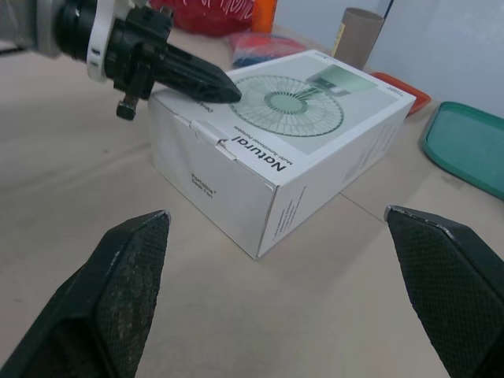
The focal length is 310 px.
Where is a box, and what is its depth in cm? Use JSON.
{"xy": [257, 161], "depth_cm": 22.3}
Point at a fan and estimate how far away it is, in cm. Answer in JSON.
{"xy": [282, 105], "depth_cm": 28.7}
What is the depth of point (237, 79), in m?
0.310
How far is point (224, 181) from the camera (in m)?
0.249
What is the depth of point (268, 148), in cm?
23.6
